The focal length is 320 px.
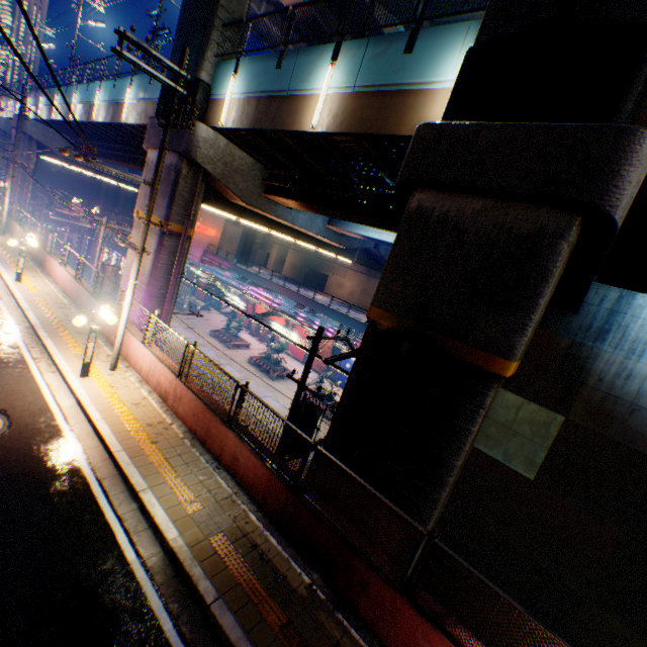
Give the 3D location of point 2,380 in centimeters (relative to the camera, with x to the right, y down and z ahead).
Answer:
(-885, 158, 892)

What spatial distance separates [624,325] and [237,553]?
48.8 feet

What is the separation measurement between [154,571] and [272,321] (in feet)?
114

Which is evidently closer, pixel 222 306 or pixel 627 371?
pixel 627 371

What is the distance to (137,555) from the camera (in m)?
5.75

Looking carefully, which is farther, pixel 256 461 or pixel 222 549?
pixel 256 461

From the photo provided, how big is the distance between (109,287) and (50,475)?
1652cm

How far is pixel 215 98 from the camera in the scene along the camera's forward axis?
43.6 feet

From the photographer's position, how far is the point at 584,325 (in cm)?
1281

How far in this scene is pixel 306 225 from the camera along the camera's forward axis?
63.8 ft

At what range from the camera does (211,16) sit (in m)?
12.6

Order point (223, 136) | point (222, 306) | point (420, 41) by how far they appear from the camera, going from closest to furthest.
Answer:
point (420, 41), point (223, 136), point (222, 306)

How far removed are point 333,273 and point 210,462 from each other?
5422 cm

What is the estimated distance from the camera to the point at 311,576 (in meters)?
6.21

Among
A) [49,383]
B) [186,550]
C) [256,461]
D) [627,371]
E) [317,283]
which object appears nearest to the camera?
[186,550]

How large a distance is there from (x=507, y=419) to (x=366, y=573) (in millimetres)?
11236

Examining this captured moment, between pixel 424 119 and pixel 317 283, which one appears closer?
pixel 424 119

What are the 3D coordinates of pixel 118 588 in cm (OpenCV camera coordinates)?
(-328, 425, 518)

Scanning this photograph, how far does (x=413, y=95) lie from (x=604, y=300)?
10.8 meters

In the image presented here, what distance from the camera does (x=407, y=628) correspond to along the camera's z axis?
5.24 meters

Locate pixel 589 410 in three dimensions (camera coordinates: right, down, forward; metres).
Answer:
(10.37, 3.40, 12.59)

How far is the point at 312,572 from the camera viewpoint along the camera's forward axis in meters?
6.29

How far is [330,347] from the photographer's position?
3450 centimetres
